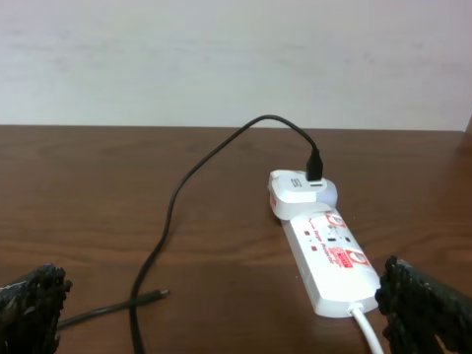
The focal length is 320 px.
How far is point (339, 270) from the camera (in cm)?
28.6
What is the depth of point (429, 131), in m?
0.641
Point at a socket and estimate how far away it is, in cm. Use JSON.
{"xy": [329, 260], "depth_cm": 29.6}
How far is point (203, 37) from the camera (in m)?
0.539
